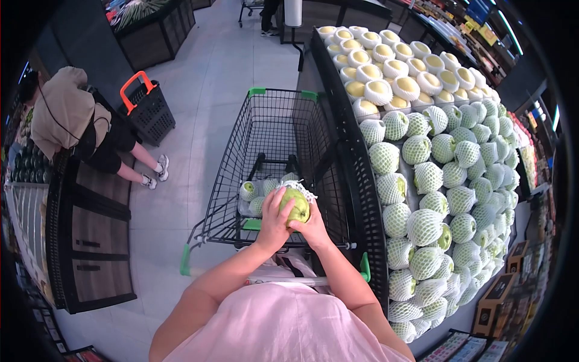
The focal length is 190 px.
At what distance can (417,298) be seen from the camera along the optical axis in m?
0.347

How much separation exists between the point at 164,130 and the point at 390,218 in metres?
1.846

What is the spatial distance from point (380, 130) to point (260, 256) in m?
0.494

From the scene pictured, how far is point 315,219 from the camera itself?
41.9 centimetres

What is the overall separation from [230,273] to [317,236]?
210 millimetres

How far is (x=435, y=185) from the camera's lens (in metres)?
0.426

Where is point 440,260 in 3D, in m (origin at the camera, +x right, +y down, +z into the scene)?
(0.417, 0.213, 0.334)

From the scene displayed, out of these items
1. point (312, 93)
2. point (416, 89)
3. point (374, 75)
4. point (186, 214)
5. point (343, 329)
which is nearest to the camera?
point (343, 329)

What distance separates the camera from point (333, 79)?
0.711 meters

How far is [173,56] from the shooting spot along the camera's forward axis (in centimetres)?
200.4

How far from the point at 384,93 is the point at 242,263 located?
66.9cm

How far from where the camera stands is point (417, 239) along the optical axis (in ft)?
1.224

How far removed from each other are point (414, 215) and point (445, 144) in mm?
272

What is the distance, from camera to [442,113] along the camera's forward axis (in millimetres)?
419

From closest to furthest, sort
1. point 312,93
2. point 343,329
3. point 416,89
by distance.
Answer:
1. point 343,329
2. point 416,89
3. point 312,93

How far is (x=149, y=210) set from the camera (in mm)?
1331

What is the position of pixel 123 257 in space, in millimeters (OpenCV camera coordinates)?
(-1423, 675, 1062)

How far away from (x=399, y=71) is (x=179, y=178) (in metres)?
1.694

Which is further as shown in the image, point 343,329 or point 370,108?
point 370,108

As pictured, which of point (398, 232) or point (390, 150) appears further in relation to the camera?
point (390, 150)

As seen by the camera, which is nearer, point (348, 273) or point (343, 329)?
point (343, 329)

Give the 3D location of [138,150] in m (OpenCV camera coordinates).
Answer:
(-1.106, -0.235, 1.069)

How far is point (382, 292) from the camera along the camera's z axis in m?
0.415
